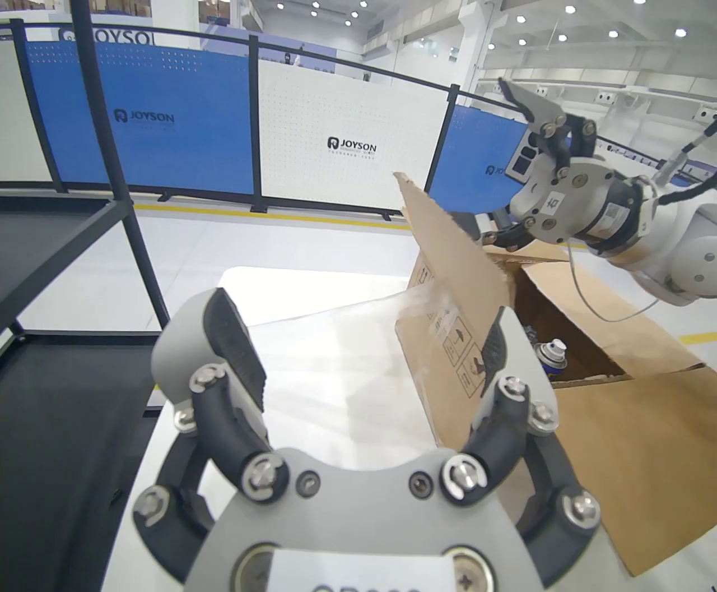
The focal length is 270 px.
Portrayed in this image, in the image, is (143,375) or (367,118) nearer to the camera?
(143,375)

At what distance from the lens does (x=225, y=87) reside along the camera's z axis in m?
1.757

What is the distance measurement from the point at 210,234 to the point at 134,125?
96.0 cm

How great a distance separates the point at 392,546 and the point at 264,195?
99.28 inches

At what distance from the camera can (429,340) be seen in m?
0.368

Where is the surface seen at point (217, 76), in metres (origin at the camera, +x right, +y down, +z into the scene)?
(-0.996, -1.483, 1.708)

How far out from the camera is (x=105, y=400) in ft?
1.675

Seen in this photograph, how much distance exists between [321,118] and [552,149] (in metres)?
2.236

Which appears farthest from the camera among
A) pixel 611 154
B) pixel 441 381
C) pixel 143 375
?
pixel 611 154

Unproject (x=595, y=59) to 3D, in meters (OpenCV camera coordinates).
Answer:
(4.142, -4.269, 4.227)

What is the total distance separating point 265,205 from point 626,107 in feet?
20.766

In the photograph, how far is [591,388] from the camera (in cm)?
21.7

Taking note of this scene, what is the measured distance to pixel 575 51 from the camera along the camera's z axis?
4459 millimetres

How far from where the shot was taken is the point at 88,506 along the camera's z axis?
37.8 cm

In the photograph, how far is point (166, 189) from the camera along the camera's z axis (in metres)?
2.068

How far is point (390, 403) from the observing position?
0.365m

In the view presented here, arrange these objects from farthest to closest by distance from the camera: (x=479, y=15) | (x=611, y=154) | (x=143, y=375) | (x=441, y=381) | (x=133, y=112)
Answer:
1. (x=479, y=15)
2. (x=611, y=154)
3. (x=133, y=112)
4. (x=143, y=375)
5. (x=441, y=381)

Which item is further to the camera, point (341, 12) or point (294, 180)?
point (341, 12)

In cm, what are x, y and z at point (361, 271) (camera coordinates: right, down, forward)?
(-1.8, -16.9, 181.6)

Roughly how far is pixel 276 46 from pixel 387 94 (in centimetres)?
82.9

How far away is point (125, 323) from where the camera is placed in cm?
112.2

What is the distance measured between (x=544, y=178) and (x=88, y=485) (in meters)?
0.755

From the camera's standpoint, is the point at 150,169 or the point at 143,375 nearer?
the point at 143,375
